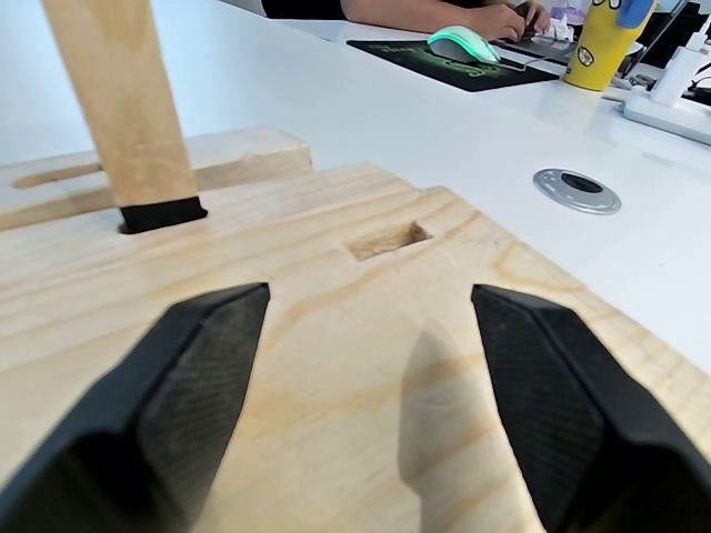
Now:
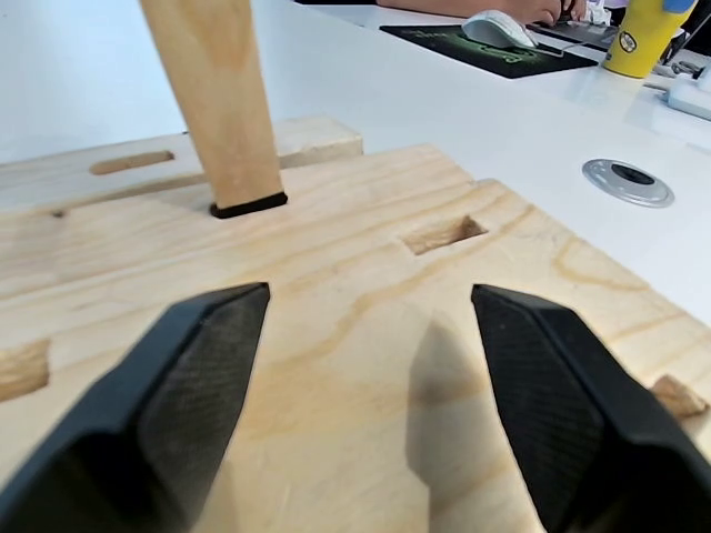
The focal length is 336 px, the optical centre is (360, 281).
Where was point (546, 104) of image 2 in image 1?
[503, 117]
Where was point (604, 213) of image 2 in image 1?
[551, 221]
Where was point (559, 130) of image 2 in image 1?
[514, 141]
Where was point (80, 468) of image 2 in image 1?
on the gripper
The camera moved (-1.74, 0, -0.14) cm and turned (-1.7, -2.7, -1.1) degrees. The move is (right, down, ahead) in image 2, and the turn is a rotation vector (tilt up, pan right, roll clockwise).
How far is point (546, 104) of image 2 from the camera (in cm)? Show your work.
In image 1: (503, 117)
Lens distortion: small
Without the rotation = (503, 117) rotated by (1.7, 2.7, 1.1) degrees = (528, 104)
Disparity in x = 528 - 546 = -18 px
Pixels from centre = 528 - 360 = 168 px
Depth = (focal length × move right - pixels from centre × move ahead) / disparity = (336 × (-1.74) - 168 × (-0.14)) / (-18) = (-584.64 - (-23.52)) / (-18) = -561.12 / (-18) = 31.2 cm
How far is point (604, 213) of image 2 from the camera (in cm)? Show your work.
In image 1: (551, 221)
Lens distortion: small
Without the rotation = (551, 221) rotated by (1.7, 2.7, 1.1) degrees = (575, 213)
Disparity in x = 575 - 604 = -29 px
Pixels from centre = 575 - 360 = 215 px
Depth = (focal length × move right - pixels from centre × move ahead) / disparity = (336 × (-1.74) - 215 × (-0.14)) / (-29) = (-584.64 - (-30.1)) / (-29) = -554.54 / (-29) = 19.1 cm
